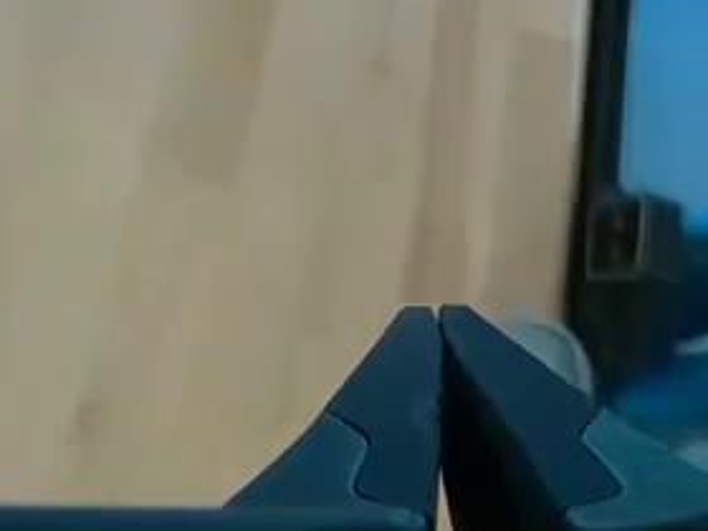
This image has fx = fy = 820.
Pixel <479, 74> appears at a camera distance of 0.464 meters.
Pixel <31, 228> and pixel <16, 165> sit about 0.031 meters from each other.
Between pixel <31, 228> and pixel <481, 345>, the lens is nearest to pixel <481, 345>.
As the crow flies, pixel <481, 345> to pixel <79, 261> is 0.323 meters.
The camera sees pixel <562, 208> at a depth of 0.467 meters.
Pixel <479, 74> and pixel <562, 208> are 0.090 meters apart.
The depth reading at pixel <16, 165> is 0.379 meters.
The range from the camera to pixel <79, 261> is 0.382 meters.
